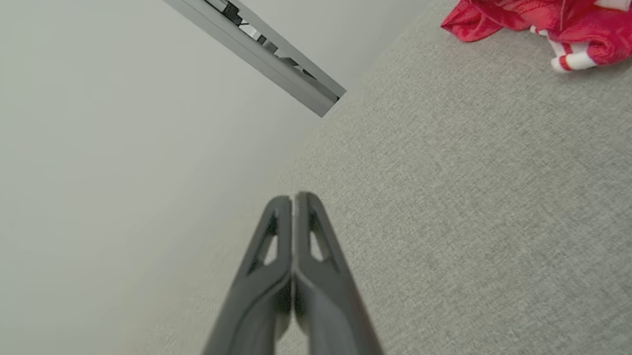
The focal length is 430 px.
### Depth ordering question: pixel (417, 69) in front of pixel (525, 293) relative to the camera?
No.

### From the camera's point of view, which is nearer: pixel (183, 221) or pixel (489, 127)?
Pixel (489, 127).

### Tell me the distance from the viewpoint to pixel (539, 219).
19.3cm.

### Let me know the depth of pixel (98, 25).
64.9cm.

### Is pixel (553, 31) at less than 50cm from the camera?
Yes.

